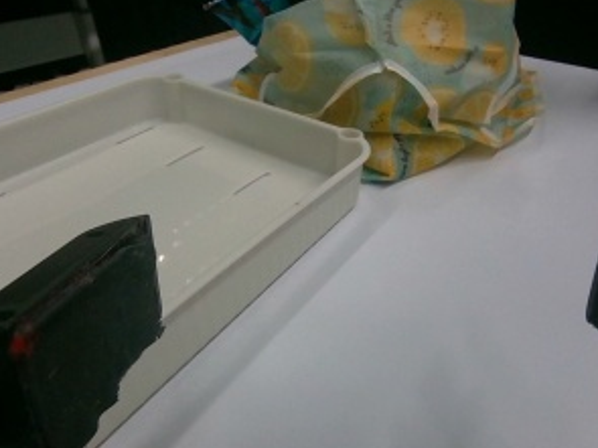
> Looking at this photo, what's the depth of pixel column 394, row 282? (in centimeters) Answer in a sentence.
The z-distance from the camera to pixel column 394, row 282 is 23.0 centimeters.
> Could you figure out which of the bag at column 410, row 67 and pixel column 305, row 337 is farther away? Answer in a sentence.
Between the bag at column 410, row 67 and pixel column 305, row 337, the more distant from the lens is the bag at column 410, row 67.
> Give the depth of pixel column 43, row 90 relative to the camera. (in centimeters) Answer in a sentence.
Pixel column 43, row 90 appears at a camera distance of 45.7 centimeters.
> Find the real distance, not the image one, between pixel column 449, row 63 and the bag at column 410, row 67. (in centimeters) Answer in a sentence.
The actual distance between pixel column 449, row 63 and the bag at column 410, row 67 is close to 3.0 centimeters.
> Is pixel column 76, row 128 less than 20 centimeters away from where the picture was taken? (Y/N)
N
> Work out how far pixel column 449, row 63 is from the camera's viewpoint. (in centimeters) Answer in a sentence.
Pixel column 449, row 63 has a depth from the camera of 29.5 centimeters.
